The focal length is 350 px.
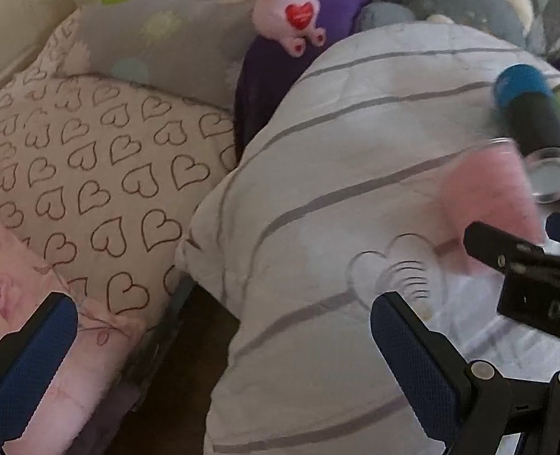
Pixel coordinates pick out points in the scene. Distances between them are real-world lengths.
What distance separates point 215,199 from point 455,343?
22.0 cm

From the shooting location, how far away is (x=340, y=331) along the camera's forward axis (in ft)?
0.609

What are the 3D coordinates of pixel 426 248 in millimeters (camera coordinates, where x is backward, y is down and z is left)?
(-212, 15, -94)

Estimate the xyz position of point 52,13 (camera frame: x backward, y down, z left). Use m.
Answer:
(-1.248, -1.057, 1.097)

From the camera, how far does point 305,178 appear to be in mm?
233

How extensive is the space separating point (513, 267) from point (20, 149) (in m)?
1.039

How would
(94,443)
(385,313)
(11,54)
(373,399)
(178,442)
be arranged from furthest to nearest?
(11,54) → (178,442) → (94,443) → (373,399) → (385,313)

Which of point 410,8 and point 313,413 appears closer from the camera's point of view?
point 313,413

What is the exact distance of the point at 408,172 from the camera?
241 mm

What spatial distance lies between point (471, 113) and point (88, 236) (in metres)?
0.697

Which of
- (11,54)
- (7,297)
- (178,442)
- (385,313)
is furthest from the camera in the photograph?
(11,54)

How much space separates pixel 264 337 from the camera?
0.204 metres

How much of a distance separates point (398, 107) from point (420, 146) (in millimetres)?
43

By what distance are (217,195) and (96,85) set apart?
2.782ft

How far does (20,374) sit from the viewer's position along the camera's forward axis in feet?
0.211

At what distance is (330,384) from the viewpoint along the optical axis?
0.175 metres

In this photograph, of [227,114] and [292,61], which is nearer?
[292,61]

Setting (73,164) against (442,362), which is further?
(73,164)

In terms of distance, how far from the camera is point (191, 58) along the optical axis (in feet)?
2.652

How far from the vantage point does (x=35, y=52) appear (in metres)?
1.273

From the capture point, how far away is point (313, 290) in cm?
19.6

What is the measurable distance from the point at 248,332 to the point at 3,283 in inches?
17.20

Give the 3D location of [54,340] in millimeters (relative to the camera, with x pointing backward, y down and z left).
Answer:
(-84, 35, 64)
